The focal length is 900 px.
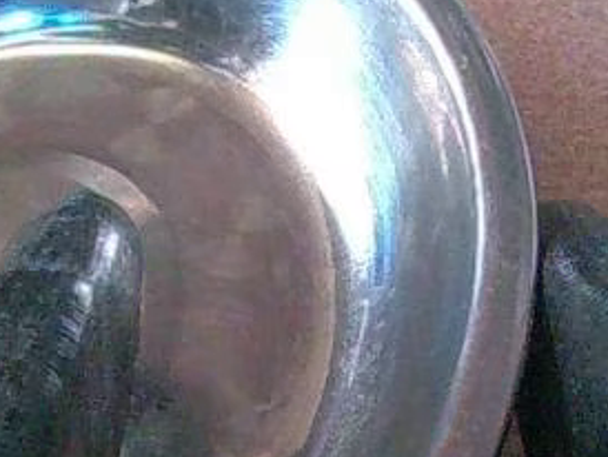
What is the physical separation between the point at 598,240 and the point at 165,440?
0.06 metres

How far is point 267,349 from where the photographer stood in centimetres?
12.6

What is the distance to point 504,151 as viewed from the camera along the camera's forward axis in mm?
97

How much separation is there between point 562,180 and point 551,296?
1.68 inches

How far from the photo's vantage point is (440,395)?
0.08 m

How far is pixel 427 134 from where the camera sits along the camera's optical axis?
11.2cm

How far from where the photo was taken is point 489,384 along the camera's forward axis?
75mm

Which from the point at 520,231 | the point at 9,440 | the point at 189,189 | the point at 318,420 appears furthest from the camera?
the point at 189,189

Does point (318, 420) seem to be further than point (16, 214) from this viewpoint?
No

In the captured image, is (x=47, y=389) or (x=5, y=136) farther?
(x=5, y=136)

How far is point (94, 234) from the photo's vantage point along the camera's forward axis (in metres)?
0.09

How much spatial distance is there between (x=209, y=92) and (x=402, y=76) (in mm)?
40

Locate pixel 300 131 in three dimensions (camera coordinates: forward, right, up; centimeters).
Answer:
(13.6, -0.1, 1.5)

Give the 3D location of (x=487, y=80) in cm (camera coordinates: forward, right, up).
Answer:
(10.4, 2.1, 1.7)

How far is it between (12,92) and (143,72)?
0.03 metres

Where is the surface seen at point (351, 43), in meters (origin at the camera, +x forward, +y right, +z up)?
(0.126, 0.007, 0.026)

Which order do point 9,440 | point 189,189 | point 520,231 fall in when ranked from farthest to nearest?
point 189,189, point 520,231, point 9,440

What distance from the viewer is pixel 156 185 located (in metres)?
0.14

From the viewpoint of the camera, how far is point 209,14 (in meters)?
0.14

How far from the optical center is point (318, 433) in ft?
0.38

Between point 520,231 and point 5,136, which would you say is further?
point 5,136
